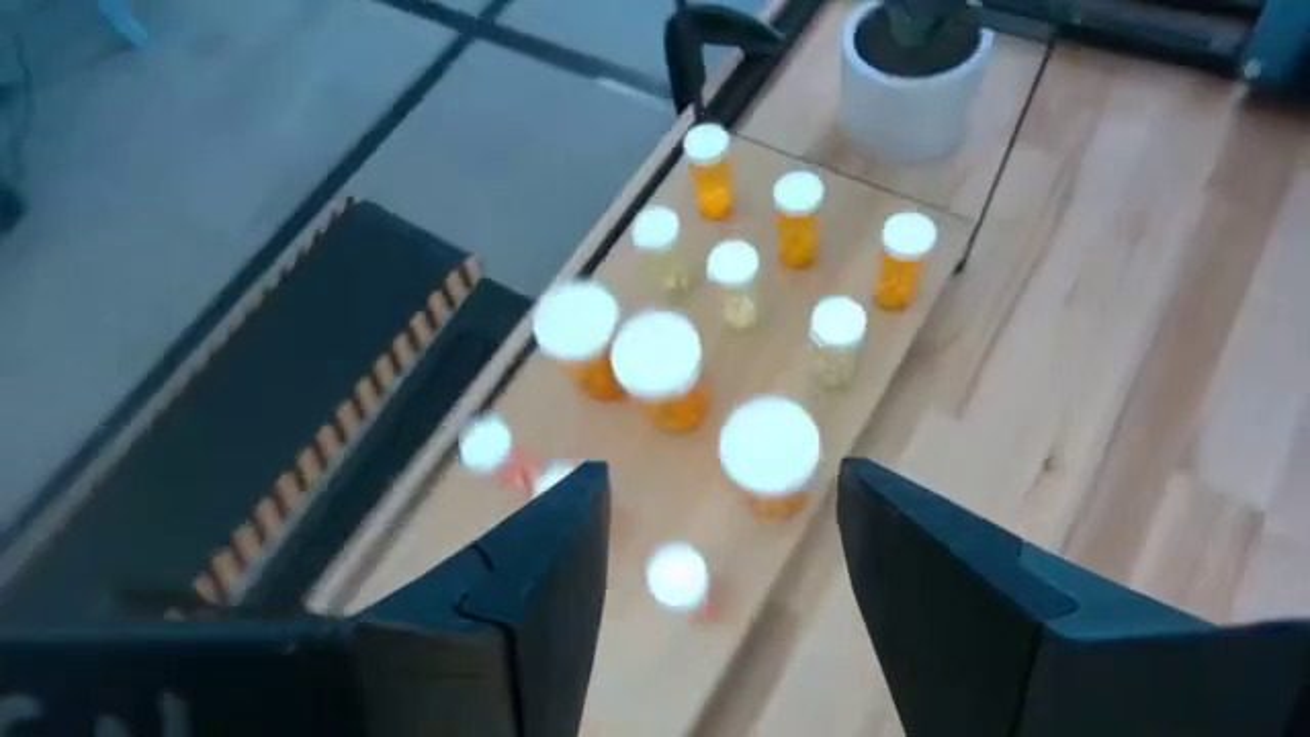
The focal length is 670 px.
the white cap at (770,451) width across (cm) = 4.5
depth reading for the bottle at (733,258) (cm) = 34.4
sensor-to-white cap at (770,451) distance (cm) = 29.8
